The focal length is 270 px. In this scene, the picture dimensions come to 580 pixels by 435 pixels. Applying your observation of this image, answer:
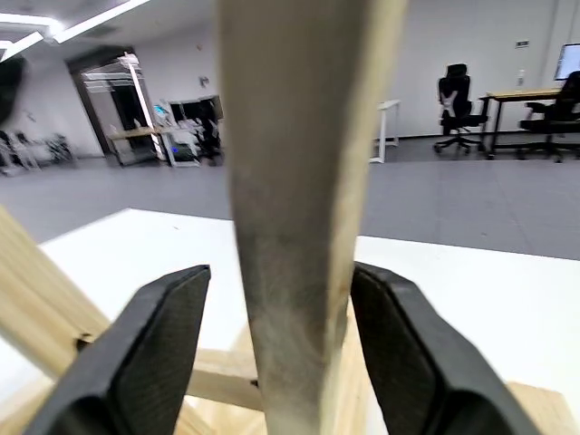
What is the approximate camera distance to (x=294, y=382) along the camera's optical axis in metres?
0.096

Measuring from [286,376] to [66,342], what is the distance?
8.8 centimetres

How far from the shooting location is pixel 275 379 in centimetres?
9.9

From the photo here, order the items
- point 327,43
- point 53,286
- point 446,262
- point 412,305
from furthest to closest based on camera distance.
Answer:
point 446,262
point 53,286
point 412,305
point 327,43

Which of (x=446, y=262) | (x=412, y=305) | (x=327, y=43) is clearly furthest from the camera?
(x=446, y=262)

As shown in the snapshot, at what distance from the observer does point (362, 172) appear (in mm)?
60

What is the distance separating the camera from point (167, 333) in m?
0.074

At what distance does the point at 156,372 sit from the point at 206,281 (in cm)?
3.9

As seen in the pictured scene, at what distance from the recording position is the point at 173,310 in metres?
0.079

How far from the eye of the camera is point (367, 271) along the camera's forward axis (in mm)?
85

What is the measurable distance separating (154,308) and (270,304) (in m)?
0.030

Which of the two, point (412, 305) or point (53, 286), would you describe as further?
point (53, 286)

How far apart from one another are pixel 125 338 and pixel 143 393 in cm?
1.4

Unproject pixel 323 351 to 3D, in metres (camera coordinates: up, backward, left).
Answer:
(-0.033, -0.082, -0.011)

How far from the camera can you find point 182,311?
0.276ft

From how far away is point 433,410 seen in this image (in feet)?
0.190

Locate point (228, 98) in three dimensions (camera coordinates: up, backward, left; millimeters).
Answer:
(28, -55, 11)

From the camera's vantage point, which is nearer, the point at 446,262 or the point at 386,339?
the point at 386,339

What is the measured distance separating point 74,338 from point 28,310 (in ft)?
0.072

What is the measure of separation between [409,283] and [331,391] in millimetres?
51

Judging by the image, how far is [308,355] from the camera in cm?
8.5

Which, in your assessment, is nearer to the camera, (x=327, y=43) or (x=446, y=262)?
(x=327, y=43)

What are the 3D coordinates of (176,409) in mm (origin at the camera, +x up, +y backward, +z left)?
(-49, -80, 32)
